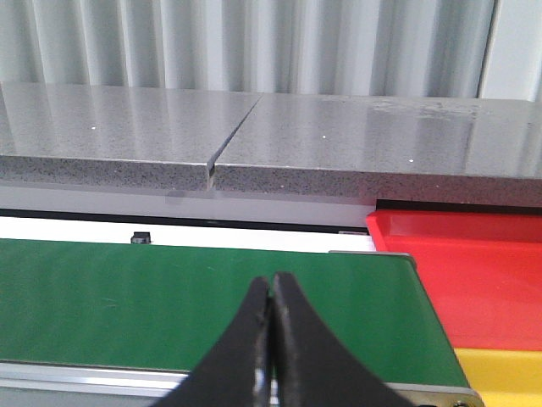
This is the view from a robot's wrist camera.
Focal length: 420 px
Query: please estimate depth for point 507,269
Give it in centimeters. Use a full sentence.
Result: From the viewpoint of this photo, point 507,269 is 49.2 centimeters away.
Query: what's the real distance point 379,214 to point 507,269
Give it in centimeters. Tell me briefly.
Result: Straight-line distance, point 379,214 to point 507,269: 15.7 centimeters.
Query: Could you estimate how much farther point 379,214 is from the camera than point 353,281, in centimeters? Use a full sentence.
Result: The camera's distance to point 379,214 is greater than its distance to point 353,281 by 20.3 centimeters.
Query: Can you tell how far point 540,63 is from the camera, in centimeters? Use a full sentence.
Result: Point 540,63 lies at roughly 100.6 centimeters from the camera.
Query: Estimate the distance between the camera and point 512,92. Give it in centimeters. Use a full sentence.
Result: The range from the camera to point 512,92 is 103.9 centimeters.
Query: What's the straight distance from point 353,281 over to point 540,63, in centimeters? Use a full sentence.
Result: The 3D distance between point 353,281 and point 540,63 comes to 96.2 centimeters.
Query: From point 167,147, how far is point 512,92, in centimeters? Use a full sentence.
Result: Point 167,147 and point 512,92 are 88.5 centimeters apart.
